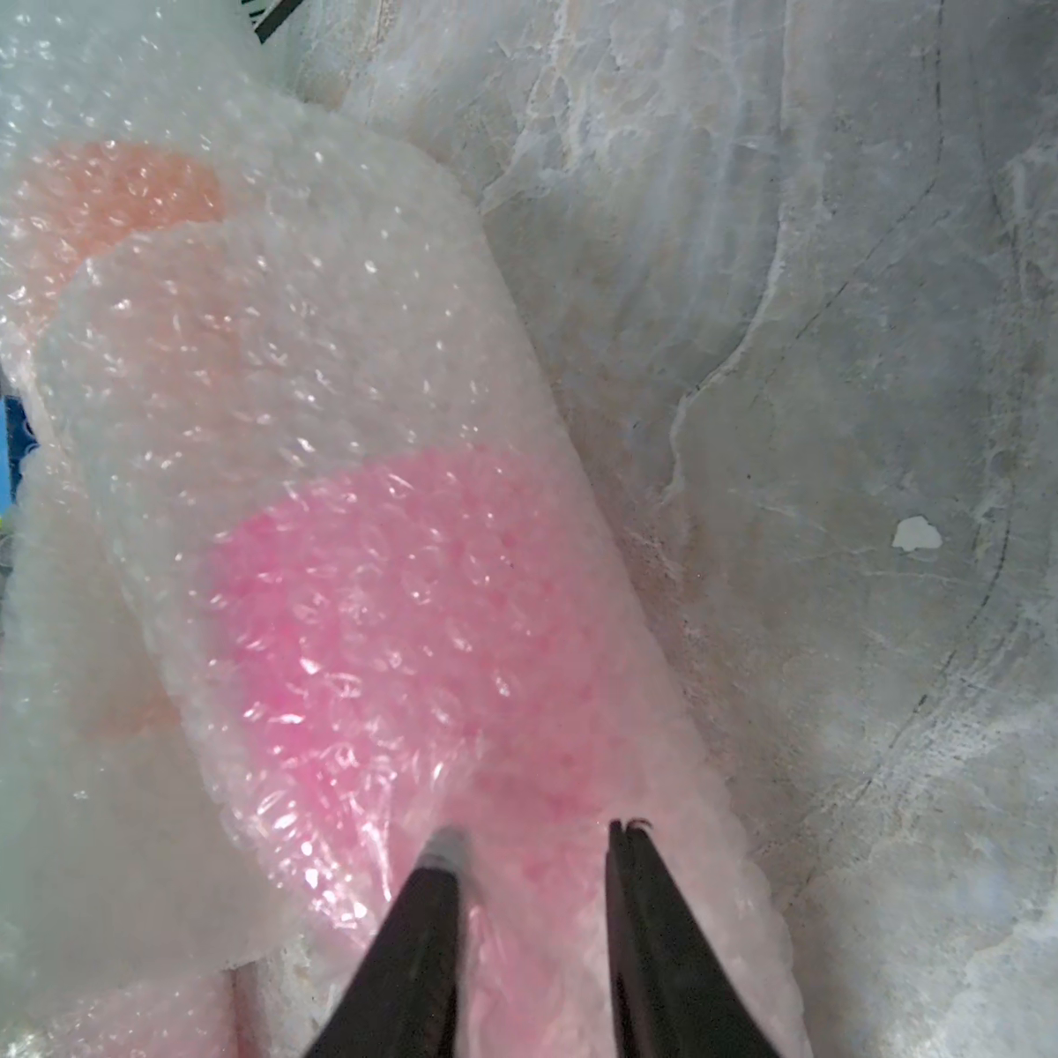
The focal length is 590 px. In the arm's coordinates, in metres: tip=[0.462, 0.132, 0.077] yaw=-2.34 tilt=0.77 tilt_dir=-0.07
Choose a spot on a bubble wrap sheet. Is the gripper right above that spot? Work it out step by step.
Bubble wrap sheet: at (259, 336)
Going straight down, the gripper lands at: (666, 759)
Gap right in the image ≈ -0.055 m
Gap up in the image ≈ 0.089 m
Image right, in the arm's axes = (cos(yaw), sin(yaw)) = (cos(-2.34), sin(-2.34)) = (-0.696, -0.718)
Image up, in the arm's axes = (-sin(yaw), cos(yaw)) = (0.718, -0.696)
Move = gap right × image right + gap up × image up = -0.055 × (-0.696, -0.718) + 0.089 × (0.718, -0.696) = (0.102, -0.022) m
Target = tip + move = (0.462, 0.132) + (0.102, -0.022) = (0.564, 0.110) m
Length of the move = √(0.102² + (-0.022)²) = 0.104 m
Lined up (within 0.02 m)? 0.104 ≥ 0.02, so no
